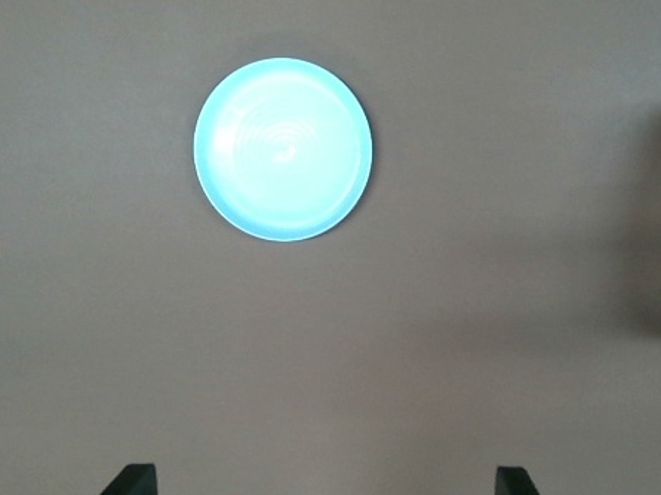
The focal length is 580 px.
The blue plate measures 0.185 m across.
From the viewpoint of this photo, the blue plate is 0.600 m away.
